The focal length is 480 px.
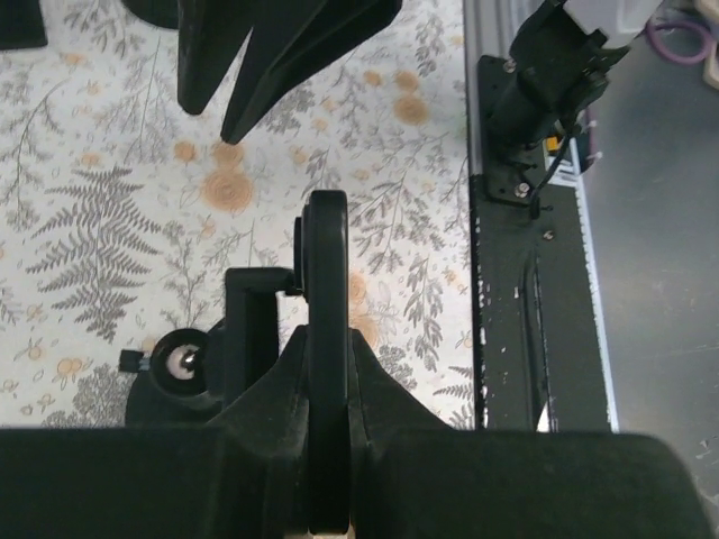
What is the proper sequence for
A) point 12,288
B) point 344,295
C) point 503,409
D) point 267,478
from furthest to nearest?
point 503,409 > point 12,288 > point 344,295 > point 267,478

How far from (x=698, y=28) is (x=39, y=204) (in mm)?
867

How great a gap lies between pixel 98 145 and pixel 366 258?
262 millimetres

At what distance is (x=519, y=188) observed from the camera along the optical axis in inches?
19.60

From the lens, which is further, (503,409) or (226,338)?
(503,409)

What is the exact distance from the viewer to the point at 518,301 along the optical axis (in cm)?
46.2

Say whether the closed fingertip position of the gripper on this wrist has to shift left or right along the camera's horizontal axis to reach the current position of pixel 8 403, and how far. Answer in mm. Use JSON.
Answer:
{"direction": "left", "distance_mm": 240}

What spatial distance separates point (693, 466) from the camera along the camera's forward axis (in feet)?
1.435

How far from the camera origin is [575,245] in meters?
0.502

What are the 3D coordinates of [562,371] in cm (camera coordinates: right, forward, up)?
(18.2, 44.1, -9.2)

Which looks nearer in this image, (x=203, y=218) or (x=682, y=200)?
(x=203, y=218)

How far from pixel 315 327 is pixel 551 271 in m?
0.436

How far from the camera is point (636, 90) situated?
2.059ft

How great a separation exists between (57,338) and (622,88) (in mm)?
685

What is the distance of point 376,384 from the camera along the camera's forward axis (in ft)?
0.316

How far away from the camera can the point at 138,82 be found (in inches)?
18.00

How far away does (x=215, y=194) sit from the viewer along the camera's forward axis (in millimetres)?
430

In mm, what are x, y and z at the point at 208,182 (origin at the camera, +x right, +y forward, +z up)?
(-138, 433, 79)

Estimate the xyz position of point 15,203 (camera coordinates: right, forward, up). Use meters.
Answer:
(-0.284, 0.383, 0.054)

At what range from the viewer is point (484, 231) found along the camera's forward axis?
484mm

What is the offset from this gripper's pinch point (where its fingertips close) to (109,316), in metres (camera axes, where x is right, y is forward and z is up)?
(-0.187, 0.218, -0.016)

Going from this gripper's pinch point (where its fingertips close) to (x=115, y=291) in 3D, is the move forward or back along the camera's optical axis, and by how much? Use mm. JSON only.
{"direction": "forward", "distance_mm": 227}

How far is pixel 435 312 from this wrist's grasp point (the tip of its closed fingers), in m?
0.299

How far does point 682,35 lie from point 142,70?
2.381 ft

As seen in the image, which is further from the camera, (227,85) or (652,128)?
(652,128)

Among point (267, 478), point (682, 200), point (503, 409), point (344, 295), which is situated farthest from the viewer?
point (682, 200)

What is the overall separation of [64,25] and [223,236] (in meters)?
0.277
